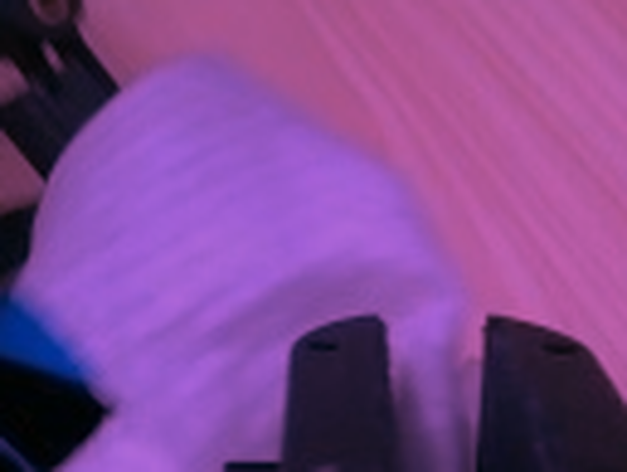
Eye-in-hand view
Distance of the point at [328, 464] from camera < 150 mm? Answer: Yes.
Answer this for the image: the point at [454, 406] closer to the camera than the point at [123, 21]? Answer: Yes.
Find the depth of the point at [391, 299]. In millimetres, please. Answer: 96 mm.
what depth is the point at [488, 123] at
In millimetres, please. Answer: 202 mm.
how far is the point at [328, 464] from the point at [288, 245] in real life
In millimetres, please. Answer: 28 mm.
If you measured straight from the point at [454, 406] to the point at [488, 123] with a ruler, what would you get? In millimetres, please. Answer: 114 mm.
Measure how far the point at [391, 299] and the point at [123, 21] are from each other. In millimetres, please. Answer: 141 mm.
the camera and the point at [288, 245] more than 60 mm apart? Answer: Yes.
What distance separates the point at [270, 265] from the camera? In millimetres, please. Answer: 95 mm.
